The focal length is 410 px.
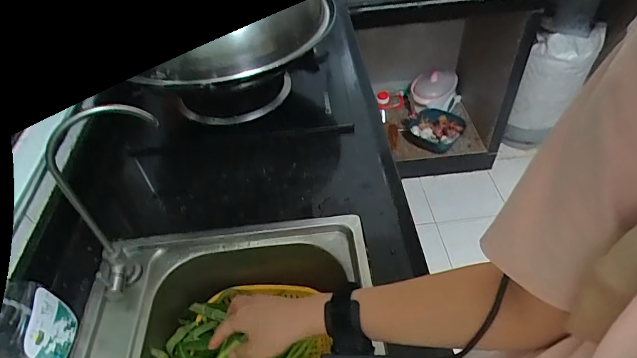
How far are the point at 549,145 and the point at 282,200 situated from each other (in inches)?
18.18

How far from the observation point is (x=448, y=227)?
60.80 inches

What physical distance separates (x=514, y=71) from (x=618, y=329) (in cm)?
126.0

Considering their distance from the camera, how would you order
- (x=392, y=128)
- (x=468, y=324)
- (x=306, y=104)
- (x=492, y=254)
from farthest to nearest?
1. (x=392, y=128)
2. (x=306, y=104)
3. (x=468, y=324)
4. (x=492, y=254)

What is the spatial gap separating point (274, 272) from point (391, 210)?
0.742 feet

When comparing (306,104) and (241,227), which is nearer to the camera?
(241,227)

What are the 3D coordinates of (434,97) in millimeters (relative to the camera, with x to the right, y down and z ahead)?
(476, -336, 1684)

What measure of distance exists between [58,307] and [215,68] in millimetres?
404

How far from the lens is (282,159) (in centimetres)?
72.7

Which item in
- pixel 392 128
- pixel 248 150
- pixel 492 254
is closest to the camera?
pixel 492 254

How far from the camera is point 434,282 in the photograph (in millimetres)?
385

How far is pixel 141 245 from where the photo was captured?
0.633m

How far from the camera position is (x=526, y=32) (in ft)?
3.917

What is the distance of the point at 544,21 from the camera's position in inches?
47.51

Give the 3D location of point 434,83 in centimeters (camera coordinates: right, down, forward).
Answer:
(47.5, -39.1, 166.8)

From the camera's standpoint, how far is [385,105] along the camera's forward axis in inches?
60.02

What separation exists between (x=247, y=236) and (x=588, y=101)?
1.633 ft

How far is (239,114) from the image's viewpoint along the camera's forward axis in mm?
789

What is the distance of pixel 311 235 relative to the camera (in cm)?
63.2

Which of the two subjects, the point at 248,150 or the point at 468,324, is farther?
the point at 248,150

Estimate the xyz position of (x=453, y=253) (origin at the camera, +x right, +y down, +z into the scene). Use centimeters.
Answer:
(50.5, 27.8, 153.0)

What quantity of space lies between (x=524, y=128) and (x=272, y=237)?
4.276 ft
